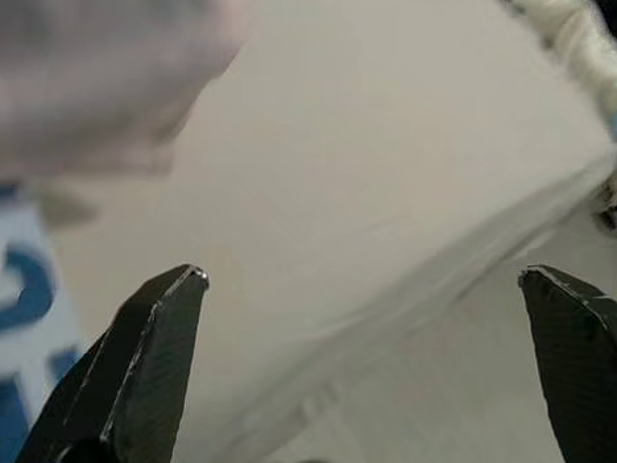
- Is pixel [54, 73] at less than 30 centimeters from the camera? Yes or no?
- Yes.
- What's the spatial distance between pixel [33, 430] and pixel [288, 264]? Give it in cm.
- About 15 centimeters apart.
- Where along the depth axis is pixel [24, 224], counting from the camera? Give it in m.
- About 0.15 meters from the camera.
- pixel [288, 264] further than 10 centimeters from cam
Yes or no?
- Yes.
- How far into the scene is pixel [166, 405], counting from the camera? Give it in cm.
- Somewhere near 9 centimeters.
